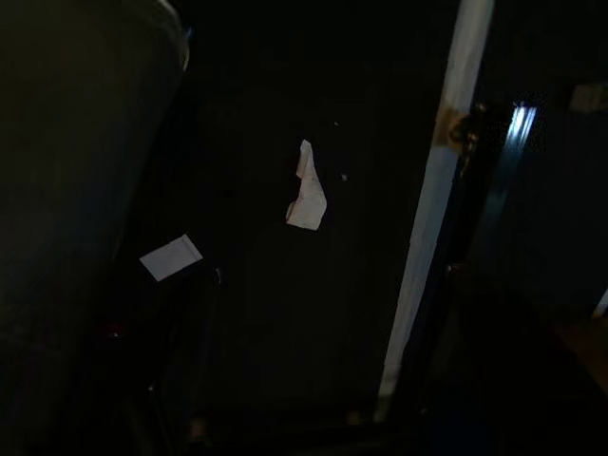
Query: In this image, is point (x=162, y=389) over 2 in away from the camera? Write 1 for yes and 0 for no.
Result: 1
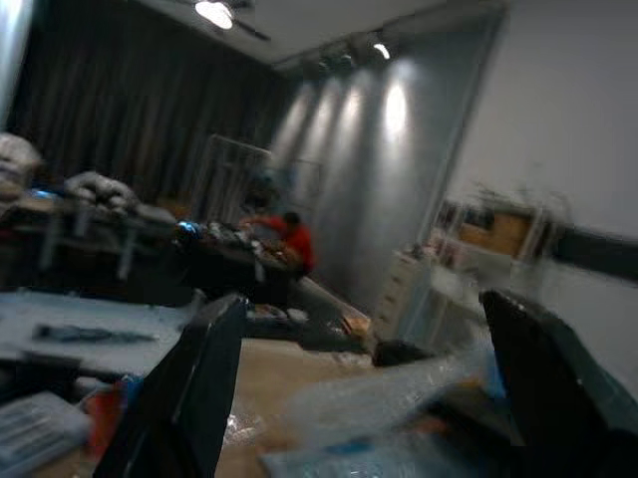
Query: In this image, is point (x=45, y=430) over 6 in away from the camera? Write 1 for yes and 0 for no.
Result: 1
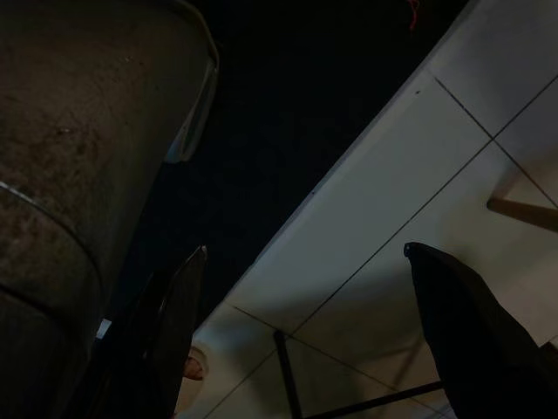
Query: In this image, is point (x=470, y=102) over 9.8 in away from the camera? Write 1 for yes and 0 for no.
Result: 1
